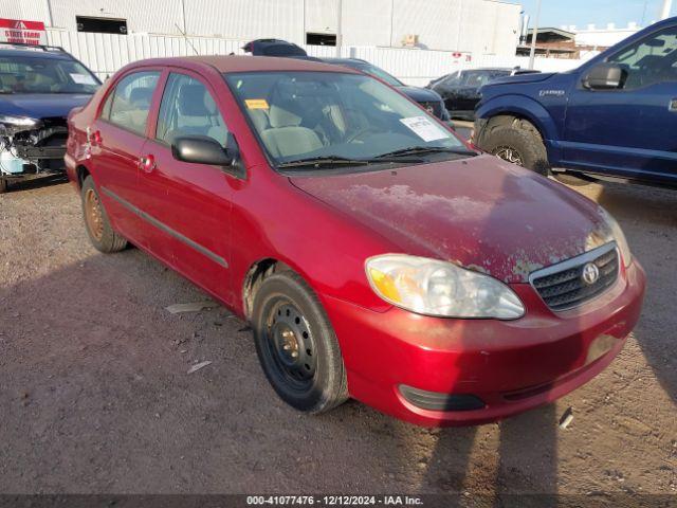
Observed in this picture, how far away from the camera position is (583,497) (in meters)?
2.18

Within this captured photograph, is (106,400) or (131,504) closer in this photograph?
(131,504)

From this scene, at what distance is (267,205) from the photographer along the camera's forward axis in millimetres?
2564

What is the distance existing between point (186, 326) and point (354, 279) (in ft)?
5.77

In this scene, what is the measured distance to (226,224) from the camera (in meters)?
2.80

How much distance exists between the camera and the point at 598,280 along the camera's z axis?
2381 mm

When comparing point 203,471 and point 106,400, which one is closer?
point 203,471

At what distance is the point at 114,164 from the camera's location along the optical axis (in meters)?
3.91

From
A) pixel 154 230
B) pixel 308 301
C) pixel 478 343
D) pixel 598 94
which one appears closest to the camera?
pixel 478 343

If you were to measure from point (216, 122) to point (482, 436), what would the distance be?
217 centimetres

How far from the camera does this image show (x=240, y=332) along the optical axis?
3438 mm

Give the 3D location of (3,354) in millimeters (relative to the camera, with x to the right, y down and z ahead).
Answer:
(-1962, 586, 3160)

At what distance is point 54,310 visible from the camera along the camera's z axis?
3.71m

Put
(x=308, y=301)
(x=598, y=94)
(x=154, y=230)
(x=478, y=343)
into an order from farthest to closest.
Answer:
(x=598, y=94)
(x=154, y=230)
(x=308, y=301)
(x=478, y=343)

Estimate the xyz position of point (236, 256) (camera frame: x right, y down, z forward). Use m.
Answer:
(-0.53, 0.01, 2.79)

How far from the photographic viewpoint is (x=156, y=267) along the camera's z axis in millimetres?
4449

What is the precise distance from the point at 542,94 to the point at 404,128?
3378 mm

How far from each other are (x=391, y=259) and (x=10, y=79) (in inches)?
280

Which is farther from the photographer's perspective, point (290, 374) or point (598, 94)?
point (598, 94)

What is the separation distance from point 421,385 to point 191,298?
90.3 inches

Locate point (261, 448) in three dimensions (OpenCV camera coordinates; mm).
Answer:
(-346, 877, 2436)

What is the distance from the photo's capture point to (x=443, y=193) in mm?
2629

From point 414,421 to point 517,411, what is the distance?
416 millimetres
